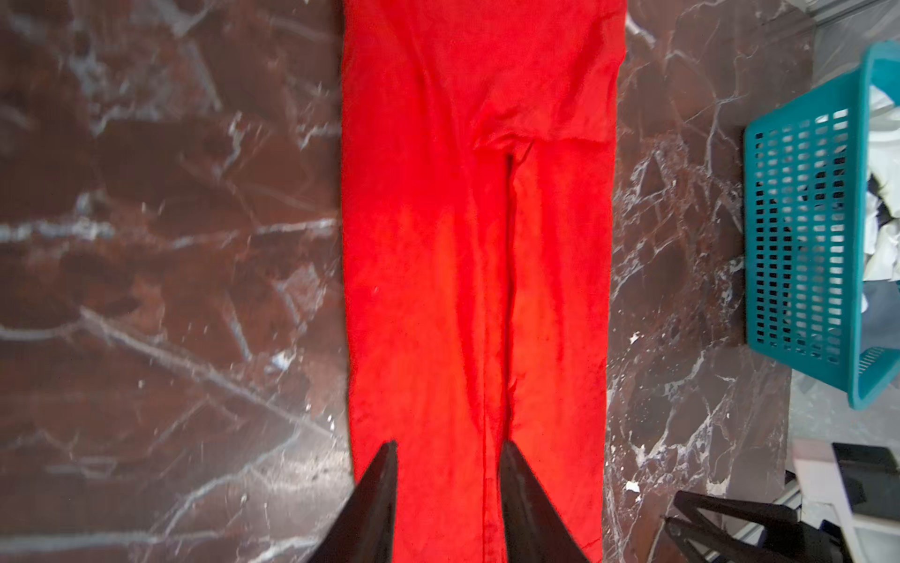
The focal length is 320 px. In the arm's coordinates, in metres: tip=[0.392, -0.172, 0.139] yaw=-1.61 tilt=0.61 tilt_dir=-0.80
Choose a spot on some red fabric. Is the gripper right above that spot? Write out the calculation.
Red fabric: pixel (479, 141)
Going straight down, the gripper lands at: (362, 355)
Gap right in the picture: about 0.087 m
Gap up in the picture: about 0.141 m
Picture right, in the arm's axes = (cos(yaw), sin(yaw)) = (cos(-1.61), sin(-1.61)) = (-0.039, -0.999)
Picture up, in the arm's axes = (-sin(yaw), cos(yaw)) = (0.999, -0.039)
Move = gap right * picture right + gap up * picture up = 0.087 * (-0.039, -0.999) + 0.141 * (0.999, -0.039) = (0.137, -0.092) m
Goal = tip + move = (0.392, -0.172) + (0.137, -0.092) = (0.529, -0.264) m
Length of the move = sqrt(0.137^2 + (-0.092)^2) = 0.165 m
Lined up (within 0.02 m)? 0.165 >= 0.02, so no
